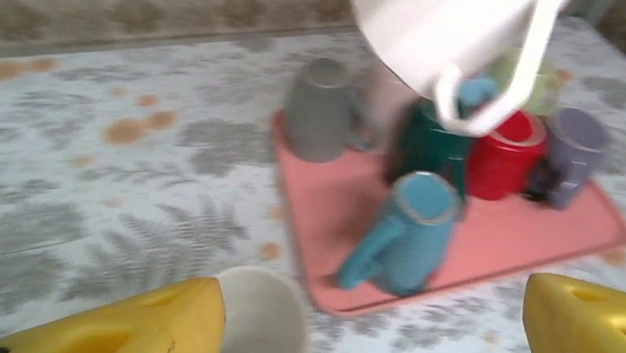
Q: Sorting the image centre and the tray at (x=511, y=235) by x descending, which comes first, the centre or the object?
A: The object.
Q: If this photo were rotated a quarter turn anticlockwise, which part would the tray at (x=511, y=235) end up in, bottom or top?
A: Top.
